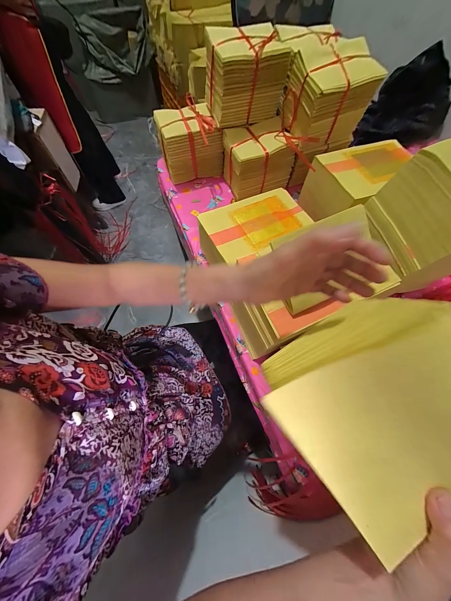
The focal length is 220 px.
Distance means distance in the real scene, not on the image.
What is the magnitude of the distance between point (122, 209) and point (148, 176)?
367mm

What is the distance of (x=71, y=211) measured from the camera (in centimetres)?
103.5

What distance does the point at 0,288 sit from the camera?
0.206 metres

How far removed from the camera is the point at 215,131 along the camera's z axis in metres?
0.571

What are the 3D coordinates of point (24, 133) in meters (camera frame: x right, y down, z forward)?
(-0.846, -0.704, 0.917)

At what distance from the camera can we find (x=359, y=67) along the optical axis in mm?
449

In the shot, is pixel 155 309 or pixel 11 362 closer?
pixel 11 362

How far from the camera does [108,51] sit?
1620 mm

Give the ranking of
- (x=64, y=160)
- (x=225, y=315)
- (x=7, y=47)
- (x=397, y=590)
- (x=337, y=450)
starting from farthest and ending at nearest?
(x=64, y=160) > (x=7, y=47) > (x=225, y=315) > (x=397, y=590) > (x=337, y=450)

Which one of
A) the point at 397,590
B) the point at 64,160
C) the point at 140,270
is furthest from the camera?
the point at 64,160

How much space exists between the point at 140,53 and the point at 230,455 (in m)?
2.341

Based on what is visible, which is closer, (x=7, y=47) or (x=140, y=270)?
(x=140, y=270)

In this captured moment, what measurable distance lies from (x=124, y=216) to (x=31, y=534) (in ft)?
5.638

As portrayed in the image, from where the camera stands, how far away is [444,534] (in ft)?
0.494

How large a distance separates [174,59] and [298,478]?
211.1 cm

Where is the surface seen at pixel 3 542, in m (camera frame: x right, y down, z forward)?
(-0.138, 0.151, 0.136)

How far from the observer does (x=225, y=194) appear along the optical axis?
65.6cm

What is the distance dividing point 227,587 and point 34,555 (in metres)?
0.223

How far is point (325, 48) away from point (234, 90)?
0.195 meters

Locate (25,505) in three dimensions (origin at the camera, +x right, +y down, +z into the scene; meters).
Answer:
(-0.137, 0.141, 0.149)

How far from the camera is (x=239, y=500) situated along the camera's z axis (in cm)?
59.8

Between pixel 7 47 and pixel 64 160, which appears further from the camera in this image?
pixel 64 160

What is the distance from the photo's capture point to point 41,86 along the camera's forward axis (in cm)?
100.8
